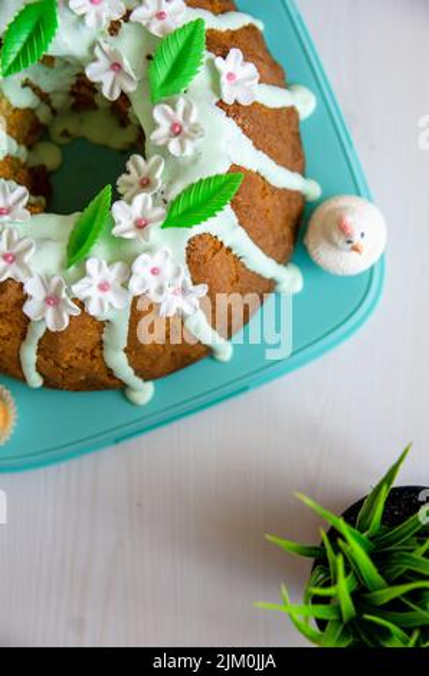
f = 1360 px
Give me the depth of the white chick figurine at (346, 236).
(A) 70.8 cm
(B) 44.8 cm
(A)
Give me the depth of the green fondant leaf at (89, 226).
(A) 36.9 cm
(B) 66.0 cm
(B)
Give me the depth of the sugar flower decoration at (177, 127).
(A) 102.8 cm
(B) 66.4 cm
(B)
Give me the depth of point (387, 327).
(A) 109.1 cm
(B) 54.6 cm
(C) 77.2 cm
(C)
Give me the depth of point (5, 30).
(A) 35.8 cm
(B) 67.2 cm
(B)
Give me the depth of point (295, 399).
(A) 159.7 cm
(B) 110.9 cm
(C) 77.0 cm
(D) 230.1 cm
(C)
